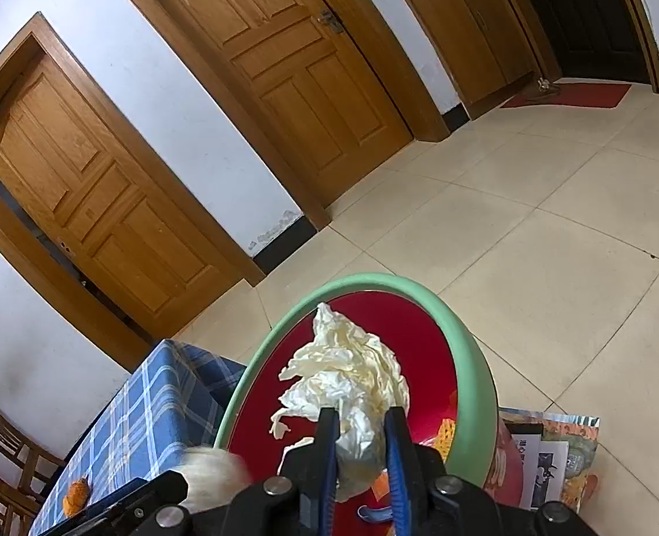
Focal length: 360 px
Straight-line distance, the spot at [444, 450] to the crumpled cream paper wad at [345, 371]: 0.31 m.
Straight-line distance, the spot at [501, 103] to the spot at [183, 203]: 1.95 m.
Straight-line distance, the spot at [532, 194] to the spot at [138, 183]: 1.84 m.
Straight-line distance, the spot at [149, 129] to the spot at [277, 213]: 0.79 m.
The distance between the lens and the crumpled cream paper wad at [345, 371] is 0.13 m.
